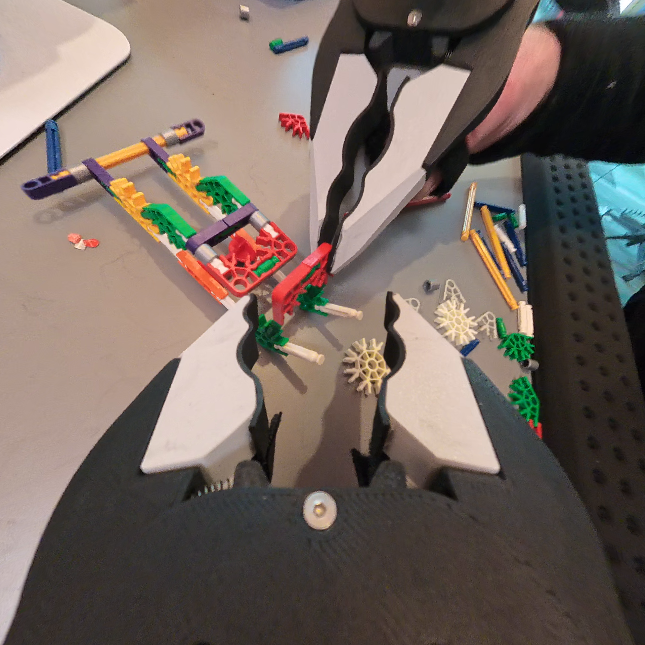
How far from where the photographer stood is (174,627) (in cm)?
3.7

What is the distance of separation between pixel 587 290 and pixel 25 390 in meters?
0.418

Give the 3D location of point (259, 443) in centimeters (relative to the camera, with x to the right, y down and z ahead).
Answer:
(-1.7, 3.3, 7.4)

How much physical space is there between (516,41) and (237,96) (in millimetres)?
225

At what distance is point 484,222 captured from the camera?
284 mm

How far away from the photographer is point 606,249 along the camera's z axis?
29.7 cm

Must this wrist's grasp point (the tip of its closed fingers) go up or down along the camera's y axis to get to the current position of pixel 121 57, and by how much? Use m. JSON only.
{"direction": "up", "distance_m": 0.196}

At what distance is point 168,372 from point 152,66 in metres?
0.287

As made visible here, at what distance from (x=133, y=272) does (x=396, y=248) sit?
0.638 feet

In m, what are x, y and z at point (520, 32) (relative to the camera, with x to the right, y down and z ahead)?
(0.079, -0.116, 0.108)

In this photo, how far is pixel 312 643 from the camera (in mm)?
36

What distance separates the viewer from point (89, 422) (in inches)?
5.16

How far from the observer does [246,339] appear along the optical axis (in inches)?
3.91

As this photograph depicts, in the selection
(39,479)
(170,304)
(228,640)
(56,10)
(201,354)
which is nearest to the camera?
(228,640)

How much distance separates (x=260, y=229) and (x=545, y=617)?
0.164 m

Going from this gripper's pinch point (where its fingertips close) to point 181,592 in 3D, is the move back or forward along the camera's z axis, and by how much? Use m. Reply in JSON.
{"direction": "back", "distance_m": 0.111}

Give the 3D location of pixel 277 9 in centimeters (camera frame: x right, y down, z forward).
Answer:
(-5.2, -36.6, 31.7)

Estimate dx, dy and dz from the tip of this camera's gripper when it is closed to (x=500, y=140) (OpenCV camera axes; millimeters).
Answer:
(125, -112, 38)

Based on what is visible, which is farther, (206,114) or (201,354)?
(206,114)

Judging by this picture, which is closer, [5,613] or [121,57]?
[5,613]

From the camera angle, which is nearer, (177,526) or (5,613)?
(177,526)

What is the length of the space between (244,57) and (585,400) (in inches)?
16.85

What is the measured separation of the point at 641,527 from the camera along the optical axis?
178 mm

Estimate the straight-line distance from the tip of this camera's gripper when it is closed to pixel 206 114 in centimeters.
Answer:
19.9

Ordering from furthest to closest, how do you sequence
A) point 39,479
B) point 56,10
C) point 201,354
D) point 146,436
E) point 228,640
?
1. point 56,10
2. point 39,479
3. point 201,354
4. point 146,436
5. point 228,640

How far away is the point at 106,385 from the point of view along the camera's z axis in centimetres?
13.8

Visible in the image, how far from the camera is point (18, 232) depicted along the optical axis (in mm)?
152
